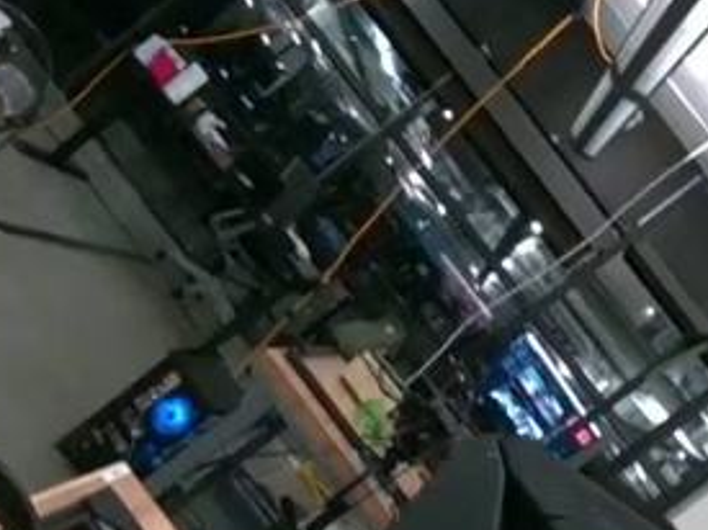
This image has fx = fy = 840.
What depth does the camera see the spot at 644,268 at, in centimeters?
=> about 412.6 centimeters
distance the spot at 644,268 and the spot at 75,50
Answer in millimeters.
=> about 3250 millimeters
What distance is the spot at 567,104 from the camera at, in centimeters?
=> about 426.2 centimeters
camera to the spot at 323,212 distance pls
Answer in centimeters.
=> about 441.8 centimeters
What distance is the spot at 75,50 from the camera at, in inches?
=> about 187.1 inches
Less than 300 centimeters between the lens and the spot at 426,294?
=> no
